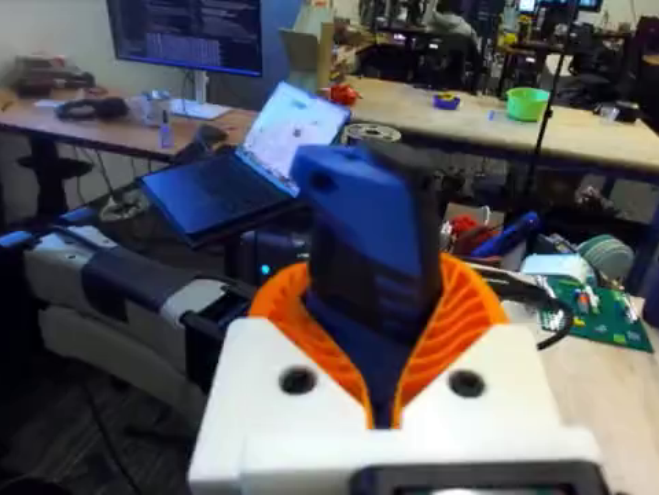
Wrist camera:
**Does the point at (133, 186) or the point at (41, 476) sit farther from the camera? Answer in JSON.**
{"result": "point at (133, 186)"}

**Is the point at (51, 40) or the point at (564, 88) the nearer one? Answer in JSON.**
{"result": "point at (51, 40)"}

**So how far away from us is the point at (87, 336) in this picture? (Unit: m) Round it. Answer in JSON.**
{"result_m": 0.4}

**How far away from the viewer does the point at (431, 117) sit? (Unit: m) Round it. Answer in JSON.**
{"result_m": 2.3}

